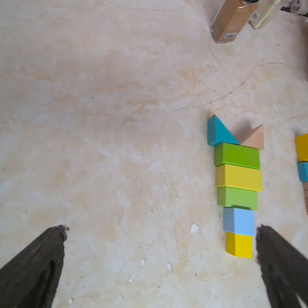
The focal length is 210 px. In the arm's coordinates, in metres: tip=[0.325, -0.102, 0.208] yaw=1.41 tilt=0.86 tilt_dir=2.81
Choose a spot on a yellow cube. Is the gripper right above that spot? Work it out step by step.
Yellow cube: pixel (239, 244)
Where the gripper would land: (127, 220)
Error right in the image ≈ 0.145 m
Error up in the image ≈ -0.028 m
Image right, in the arm's axes = (cos(yaw), sin(yaw)) = (cos(1.41), sin(1.41)) = (0.160, 0.987)
Image up, in the arm's axes = (-sin(yaw), cos(yaw)) = (-0.987, 0.160)
Move = error right × image right + error up × image up = 0.145 × (0.160, 0.987) + (-0.028) × (-0.987, 0.160) = (0.051, 0.139) m
Target = tip + move = (0.325, -0.102) + (0.051, 0.139) = (0.376, 0.037) m
Length of the move = √(0.051² + 0.139²) = 0.148 m
Lined up (within 0.02 m)? 0.148 ≥ 0.02, so no
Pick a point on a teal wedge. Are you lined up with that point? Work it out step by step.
Teal wedge: pixel (217, 132)
Where the gripper would land: (127, 220)
Error right in the image ≈ 0.129 m
Error up in the image ≈ 0.113 m
Image right, in the arm's axes = (cos(yaw), sin(yaw)) = (cos(1.41), sin(1.41)) = (0.160, 0.987)
Image up, in the arm's axes = (-sin(yaw), cos(yaw)) = (-0.987, 0.160)
Move = error right × image right + error up × image up = 0.129 × (0.160, 0.987) + 0.113 × (-0.987, 0.160) = (-0.091, 0.145) m
Target = tip + move = (0.325, -0.102) + (-0.091, 0.145) = (0.234, 0.043) m
Length of the move = √((-0.091)² + 0.145²) = 0.171 m
Lined up (within 0.02 m)? 0.171 ≥ 0.02, so no
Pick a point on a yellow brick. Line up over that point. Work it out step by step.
Yellow brick: pixel (239, 177)
Where the gripper would land: (127, 220)
Error right in the image ≈ 0.156 m
Error up in the image ≈ 0.053 m
Image right, in the arm's axes = (cos(yaw), sin(yaw)) = (cos(1.41), sin(1.41)) = (0.160, 0.987)
Image up, in the arm's axes = (-sin(yaw), cos(yaw)) = (-0.987, 0.160)
Move = error right × image right + error up × image up = 0.156 × (0.160, 0.987) + 0.053 × (-0.987, 0.160) = (-0.027, 0.162) m
Target = tip + move = (0.325, -0.102) + (-0.027, 0.162) = (0.298, 0.060) m
Length of the move = √((-0.027)² + 0.162²) = 0.164 m
Lined up before the move (within 0.02 m)? 0.164 ≥ 0.02, so no
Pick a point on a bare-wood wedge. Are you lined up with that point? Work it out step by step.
Bare-wood wedge: pixel (254, 137)
Where the gripper would land: (127, 220)
Error right in the image ≈ 0.190 m
Error up in the image ≈ 0.110 m
Image right, in the arm's axes = (cos(yaw), sin(yaw)) = (cos(1.41), sin(1.41)) = (0.160, 0.987)
Image up, in the arm's axes = (-sin(yaw), cos(yaw)) = (-0.987, 0.160)
Move = error right × image right + error up × image up = 0.190 × (0.160, 0.987) + 0.110 × (-0.987, 0.160) = (-0.078, 0.205) m
Target = tip + move = (0.325, -0.102) + (-0.078, 0.205) = (0.247, 0.103) m
Length of the move = √((-0.078)² + 0.205²) = 0.219 m
Lined up (within 0.02 m)? 0.219 ≥ 0.02, so no
